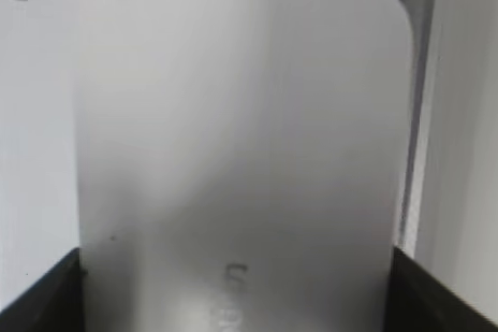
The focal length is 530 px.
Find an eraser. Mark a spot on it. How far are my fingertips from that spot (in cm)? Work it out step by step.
Where the fingertips would meet: at (231, 280), depth ≈ 12.1 cm
Eraser: at (239, 199), depth ≈ 10.5 cm
Ahead = object depth - fingertip depth = 10.5 - 12.1 = -1.6 cm
Right of the fingertips ≈ 0.2 cm
Down from the fingertips ≈ -2.0 cm
Straight-line distance = √(ahead² + right² + down²) = √((-1.6)² + 0.2² + (-2.0)²) = 2.6 cm
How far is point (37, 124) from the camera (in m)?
0.250
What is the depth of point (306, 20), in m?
0.095
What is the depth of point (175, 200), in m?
0.105
